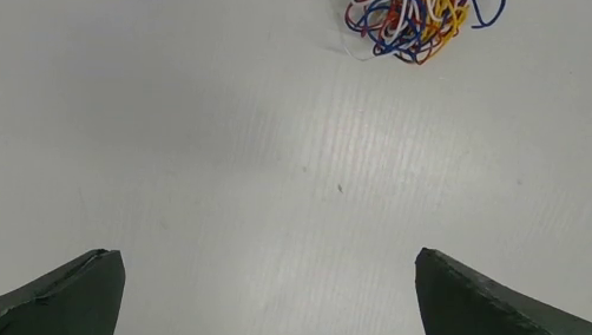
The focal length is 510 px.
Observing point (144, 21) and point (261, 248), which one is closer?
point (144, 21)

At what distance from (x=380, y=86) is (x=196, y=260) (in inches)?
7.15

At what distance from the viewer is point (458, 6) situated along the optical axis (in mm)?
329

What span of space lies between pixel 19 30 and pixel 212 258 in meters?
0.204

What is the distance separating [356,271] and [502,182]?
0.125 m

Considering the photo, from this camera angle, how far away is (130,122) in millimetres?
351

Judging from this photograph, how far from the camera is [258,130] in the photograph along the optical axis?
35.8 cm

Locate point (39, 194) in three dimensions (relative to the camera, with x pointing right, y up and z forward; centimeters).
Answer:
(-18.4, -1.9, 35.7)

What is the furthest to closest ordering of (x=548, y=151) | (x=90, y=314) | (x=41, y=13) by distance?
(x=548, y=151)
(x=41, y=13)
(x=90, y=314)

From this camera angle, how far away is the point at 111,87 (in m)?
0.345

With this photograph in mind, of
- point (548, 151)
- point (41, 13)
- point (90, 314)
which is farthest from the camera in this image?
point (548, 151)

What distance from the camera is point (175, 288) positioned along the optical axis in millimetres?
379

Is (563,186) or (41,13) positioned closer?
(41,13)

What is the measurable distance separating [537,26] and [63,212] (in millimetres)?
355

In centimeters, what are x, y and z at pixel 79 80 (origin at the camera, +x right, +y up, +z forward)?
(-14.7, 5.8, 34.3)

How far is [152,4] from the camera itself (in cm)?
33.6

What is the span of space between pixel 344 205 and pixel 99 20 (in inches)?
8.26

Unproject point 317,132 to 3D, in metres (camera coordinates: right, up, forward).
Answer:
(0.015, 0.024, 0.362)

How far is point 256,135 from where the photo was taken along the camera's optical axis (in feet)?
1.178

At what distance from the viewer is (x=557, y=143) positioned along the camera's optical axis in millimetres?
376

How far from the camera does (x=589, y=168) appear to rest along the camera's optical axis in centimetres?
38.2

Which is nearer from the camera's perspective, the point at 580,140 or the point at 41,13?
the point at 41,13

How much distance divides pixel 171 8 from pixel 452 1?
0.178 metres
